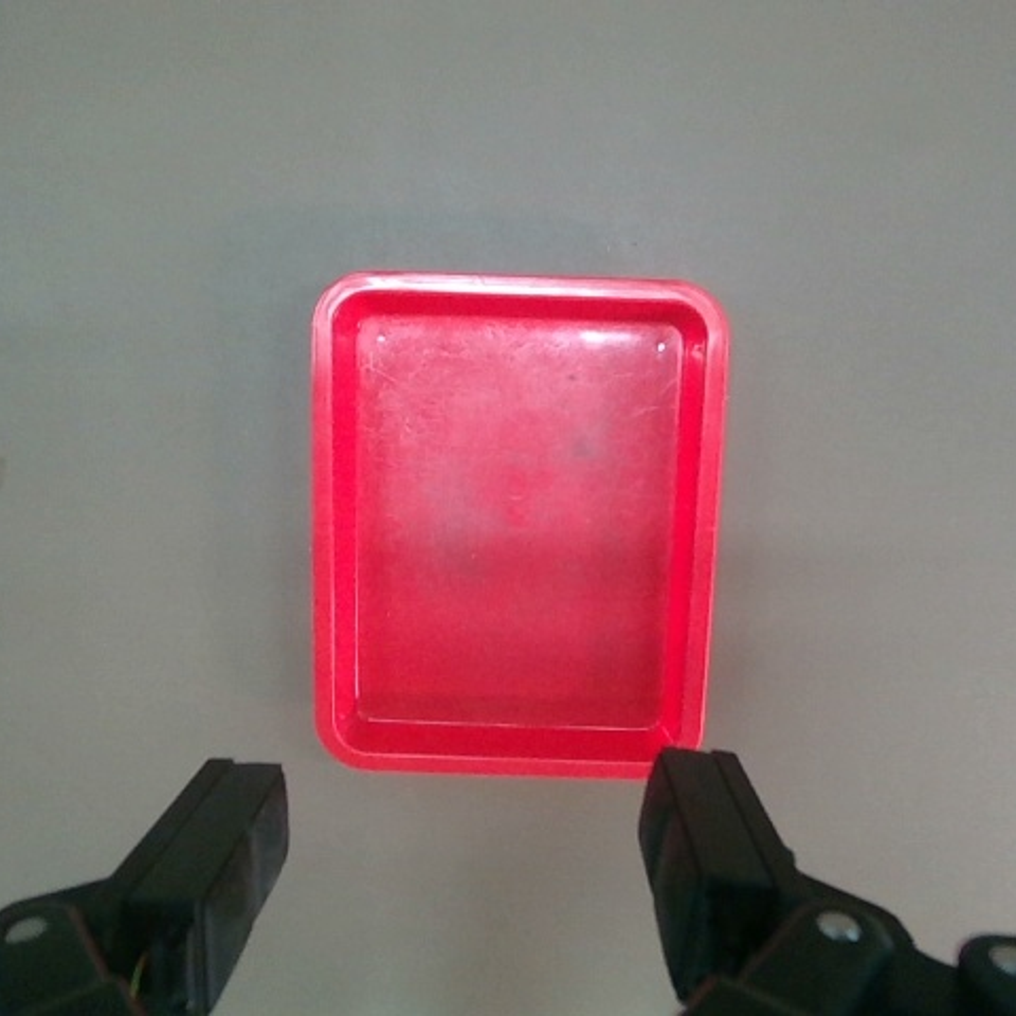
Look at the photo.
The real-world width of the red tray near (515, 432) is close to 0.263 metres.
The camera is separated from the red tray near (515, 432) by 0.555 metres.
